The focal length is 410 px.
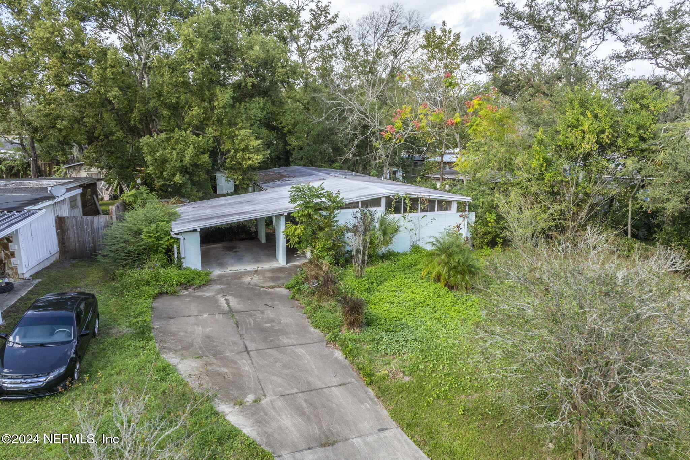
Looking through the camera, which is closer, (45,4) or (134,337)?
(134,337)

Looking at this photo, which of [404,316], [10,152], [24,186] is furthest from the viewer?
[10,152]

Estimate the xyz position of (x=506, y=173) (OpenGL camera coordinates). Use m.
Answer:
(7.43, 2.59, -18.72)

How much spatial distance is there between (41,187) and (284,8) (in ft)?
80.5

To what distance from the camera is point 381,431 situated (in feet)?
21.8

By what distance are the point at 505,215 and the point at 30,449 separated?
14224 mm

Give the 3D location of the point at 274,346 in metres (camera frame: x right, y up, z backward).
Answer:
(-1.59, -2.63, -9.18)

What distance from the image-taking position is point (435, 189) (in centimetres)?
2123

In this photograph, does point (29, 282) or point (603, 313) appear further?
point (29, 282)

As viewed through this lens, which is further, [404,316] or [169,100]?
[169,100]

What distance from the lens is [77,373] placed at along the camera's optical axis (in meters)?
7.47

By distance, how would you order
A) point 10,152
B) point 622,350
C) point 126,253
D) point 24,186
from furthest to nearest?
point 10,152 → point 24,186 → point 126,253 → point 622,350

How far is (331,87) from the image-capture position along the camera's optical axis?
2848 centimetres

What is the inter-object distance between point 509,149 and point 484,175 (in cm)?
173

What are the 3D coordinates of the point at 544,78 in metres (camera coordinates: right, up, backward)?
(12.12, 9.18, -24.67)

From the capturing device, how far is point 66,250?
49.6 ft

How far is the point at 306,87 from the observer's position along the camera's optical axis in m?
33.7

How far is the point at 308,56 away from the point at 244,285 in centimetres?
2908

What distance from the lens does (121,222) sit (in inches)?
547

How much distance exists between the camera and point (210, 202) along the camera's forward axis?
1775 centimetres

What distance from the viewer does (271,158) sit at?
1168 inches

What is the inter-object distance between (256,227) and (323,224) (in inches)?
260

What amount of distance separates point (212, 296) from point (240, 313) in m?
1.63
